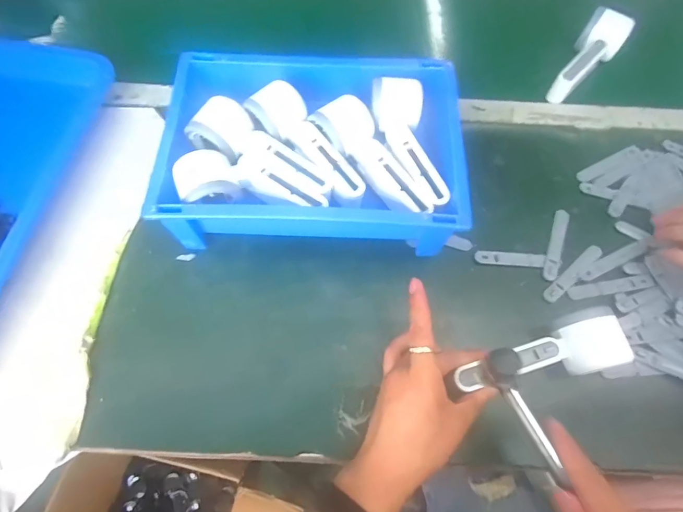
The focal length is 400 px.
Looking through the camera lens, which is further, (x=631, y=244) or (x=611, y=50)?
(x=611, y=50)

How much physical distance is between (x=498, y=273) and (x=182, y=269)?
34.6 cm

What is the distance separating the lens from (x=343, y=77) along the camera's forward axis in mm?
484

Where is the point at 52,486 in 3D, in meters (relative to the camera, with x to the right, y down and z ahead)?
(-0.517, 0.412, 0.725)

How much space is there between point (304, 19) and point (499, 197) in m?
0.72

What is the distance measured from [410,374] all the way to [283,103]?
0.30 metres

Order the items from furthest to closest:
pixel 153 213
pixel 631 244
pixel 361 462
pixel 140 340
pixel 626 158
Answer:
pixel 626 158, pixel 631 244, pixel 140 340, pixel 153 213, pixel 361 462

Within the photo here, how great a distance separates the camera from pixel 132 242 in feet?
1.47

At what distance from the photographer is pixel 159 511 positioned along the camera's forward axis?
944mm

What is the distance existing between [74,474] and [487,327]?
822 mm

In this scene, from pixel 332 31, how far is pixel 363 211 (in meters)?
0.76

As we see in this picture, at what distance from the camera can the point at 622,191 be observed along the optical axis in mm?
491

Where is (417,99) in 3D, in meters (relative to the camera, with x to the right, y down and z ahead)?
(0.082, -0.171, 0.441)

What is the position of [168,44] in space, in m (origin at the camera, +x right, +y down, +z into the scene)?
(-0.374, -0.458, 0.874)

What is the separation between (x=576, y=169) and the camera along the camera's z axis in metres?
0.51

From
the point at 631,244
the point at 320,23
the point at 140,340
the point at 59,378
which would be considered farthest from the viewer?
the point at 320,23

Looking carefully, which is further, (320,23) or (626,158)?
(320,23)

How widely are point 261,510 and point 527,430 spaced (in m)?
0.58

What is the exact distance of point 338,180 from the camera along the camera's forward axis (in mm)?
411

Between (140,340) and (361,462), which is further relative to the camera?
(140,340)

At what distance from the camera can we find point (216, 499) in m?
1.00

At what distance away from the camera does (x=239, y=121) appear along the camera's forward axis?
43.1 centimetres

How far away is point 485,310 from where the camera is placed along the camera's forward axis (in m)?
0.43
